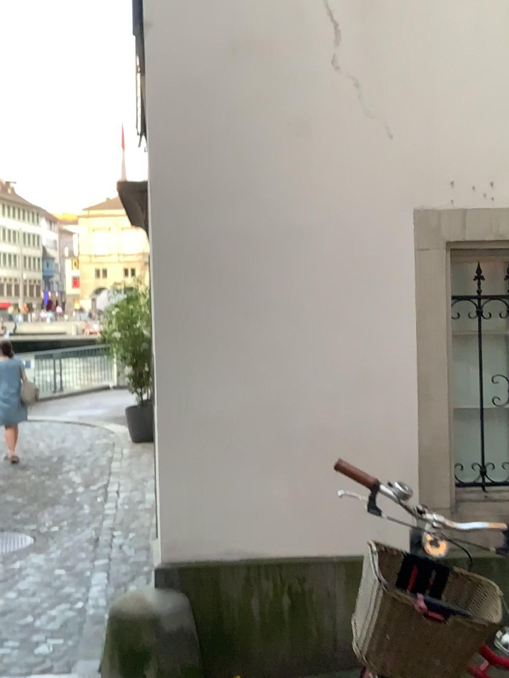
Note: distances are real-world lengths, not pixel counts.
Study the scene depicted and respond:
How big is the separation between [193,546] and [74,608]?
142 centimetres

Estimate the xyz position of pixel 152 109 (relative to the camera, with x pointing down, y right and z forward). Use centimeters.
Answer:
(-106, -47, 362)

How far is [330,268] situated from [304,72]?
2.96 ft

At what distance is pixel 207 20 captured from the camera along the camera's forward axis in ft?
11.6

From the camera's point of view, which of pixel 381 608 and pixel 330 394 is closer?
pixel 381 608

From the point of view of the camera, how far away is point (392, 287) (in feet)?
11.9

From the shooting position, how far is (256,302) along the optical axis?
11.9ft

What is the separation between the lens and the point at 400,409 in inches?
144

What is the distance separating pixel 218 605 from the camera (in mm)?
3648

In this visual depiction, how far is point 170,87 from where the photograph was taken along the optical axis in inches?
140

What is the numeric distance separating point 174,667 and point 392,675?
159 cm

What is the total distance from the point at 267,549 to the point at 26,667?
4.57 feet

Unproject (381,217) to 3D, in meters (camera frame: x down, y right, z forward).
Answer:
(-0.56, 0.58, 3.61)

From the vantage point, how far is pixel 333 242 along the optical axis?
360 cm

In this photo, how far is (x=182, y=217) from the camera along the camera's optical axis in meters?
3.59

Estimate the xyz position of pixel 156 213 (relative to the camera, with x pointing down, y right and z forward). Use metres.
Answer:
(-0.57, -0.45, 3.59)

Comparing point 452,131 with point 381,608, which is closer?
point 381,608

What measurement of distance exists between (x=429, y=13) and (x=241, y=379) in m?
1.89

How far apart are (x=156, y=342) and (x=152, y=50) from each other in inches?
52.4

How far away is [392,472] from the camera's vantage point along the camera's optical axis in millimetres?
3663
